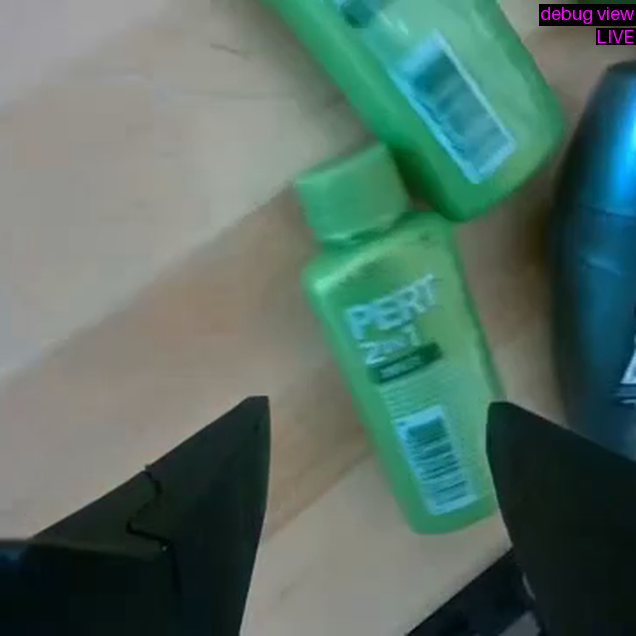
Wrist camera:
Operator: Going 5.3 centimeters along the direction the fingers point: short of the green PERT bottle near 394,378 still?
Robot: No.
